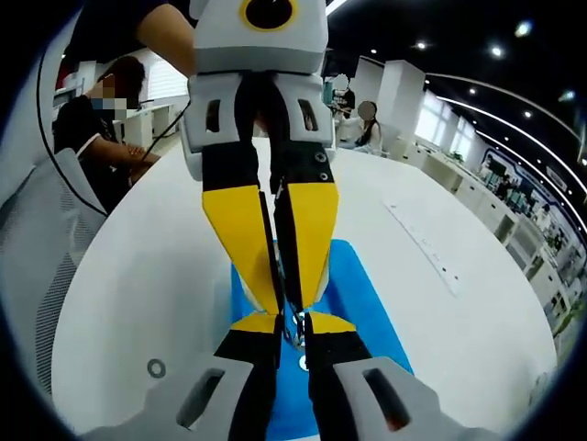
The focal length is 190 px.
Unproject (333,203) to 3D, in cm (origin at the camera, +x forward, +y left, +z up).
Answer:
(7.5, -1.5, 0.8)

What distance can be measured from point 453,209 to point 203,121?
31.45 inches

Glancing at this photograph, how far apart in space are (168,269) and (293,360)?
0.553 feet

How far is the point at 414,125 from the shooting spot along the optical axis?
3405mm

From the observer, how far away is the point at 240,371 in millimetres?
48

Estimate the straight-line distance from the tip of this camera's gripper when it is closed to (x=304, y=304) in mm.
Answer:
68

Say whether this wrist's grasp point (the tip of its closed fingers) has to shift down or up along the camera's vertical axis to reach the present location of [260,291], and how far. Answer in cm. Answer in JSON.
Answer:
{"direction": "up", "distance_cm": 3.9}

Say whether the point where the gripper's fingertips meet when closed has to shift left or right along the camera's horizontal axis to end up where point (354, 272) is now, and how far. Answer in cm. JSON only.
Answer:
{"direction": "right", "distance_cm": 5.4}

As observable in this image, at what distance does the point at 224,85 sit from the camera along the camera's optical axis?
0.08 meters

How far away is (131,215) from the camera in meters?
0.24

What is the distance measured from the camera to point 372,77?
3.33m

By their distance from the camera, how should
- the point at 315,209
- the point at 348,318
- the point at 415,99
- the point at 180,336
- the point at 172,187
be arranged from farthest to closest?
the point at 415,99
the point at 172,187
the point at 348,318
the point at 180,336
the point at 315,209

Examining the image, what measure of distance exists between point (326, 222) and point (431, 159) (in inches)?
127.57

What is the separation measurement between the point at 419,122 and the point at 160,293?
5.64m

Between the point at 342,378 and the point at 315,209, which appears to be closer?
the point at 342,378

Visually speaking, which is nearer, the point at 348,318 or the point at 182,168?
the point at 348,318

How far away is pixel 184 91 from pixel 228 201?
15.432ft

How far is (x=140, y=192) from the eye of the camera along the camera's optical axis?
11.57 inches

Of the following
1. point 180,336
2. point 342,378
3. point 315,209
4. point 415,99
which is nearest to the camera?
point 342,378

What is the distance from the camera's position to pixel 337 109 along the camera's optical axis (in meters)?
1.65

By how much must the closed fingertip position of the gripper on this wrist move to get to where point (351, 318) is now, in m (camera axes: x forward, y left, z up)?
(0.048, -0.052, -0.032)

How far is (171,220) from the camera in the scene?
0.25 m

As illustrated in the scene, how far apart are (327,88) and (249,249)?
6.529 ft

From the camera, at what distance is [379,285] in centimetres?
23.0

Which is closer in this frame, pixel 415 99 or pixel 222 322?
pixel 222 322

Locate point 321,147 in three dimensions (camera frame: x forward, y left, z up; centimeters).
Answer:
(8.2, -1.2, 3.5)

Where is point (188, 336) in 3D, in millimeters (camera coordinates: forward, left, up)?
(136, 98, -102)
